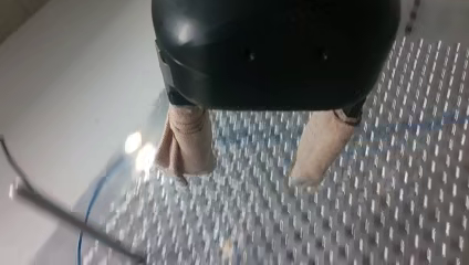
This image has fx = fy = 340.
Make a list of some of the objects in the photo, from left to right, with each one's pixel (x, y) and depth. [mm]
- dark grey rod: [21, 191]; 207 mm
- thin blue cable: [101, 182]; 399 mm

